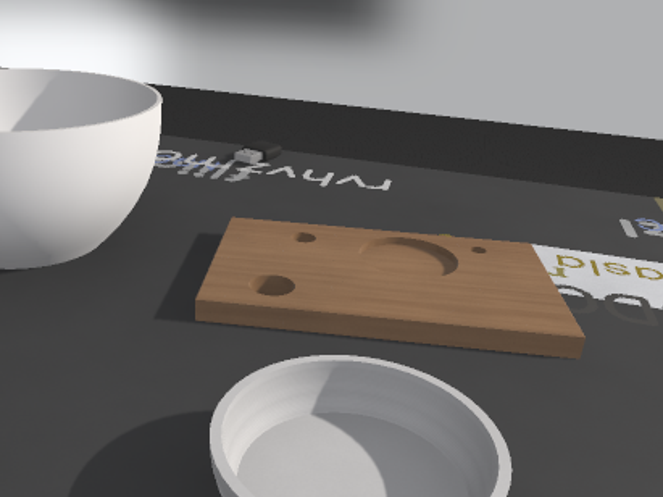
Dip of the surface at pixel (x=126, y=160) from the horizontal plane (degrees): 82 degrees
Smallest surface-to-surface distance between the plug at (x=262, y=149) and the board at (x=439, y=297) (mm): 105 mm
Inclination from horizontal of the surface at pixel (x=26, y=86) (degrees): 87 degrees
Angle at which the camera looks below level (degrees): 23 degrees
